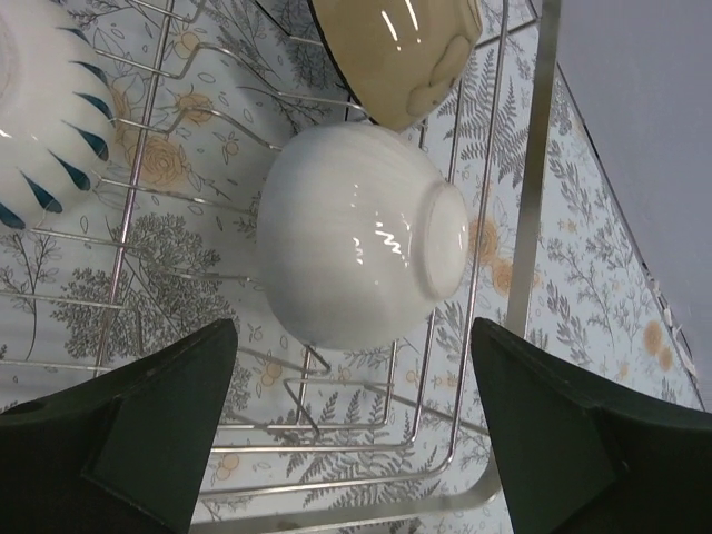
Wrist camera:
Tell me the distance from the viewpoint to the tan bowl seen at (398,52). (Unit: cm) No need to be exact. 20 cm
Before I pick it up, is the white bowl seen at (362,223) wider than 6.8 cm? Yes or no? yes
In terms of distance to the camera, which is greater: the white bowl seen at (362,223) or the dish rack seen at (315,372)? the dish rack
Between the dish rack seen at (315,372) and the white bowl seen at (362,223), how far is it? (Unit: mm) 144 mm
